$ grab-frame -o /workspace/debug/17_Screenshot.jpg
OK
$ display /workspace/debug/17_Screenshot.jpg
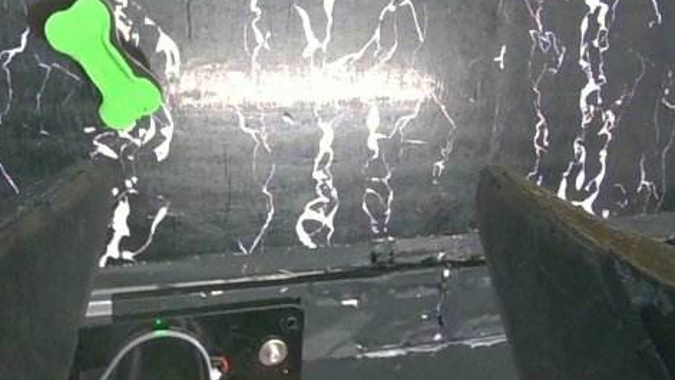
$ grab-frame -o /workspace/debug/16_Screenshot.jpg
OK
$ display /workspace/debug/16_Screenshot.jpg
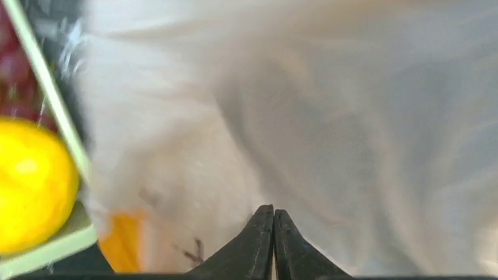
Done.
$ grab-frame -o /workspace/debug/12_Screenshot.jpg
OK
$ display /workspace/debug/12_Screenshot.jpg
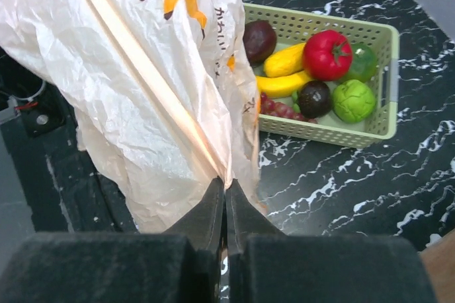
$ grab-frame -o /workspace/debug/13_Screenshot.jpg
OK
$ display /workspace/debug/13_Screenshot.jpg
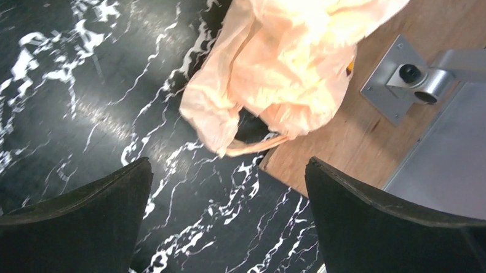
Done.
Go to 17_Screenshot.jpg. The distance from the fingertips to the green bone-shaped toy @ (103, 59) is 220 mm.
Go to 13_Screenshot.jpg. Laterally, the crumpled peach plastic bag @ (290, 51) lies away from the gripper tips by 43 mm right.
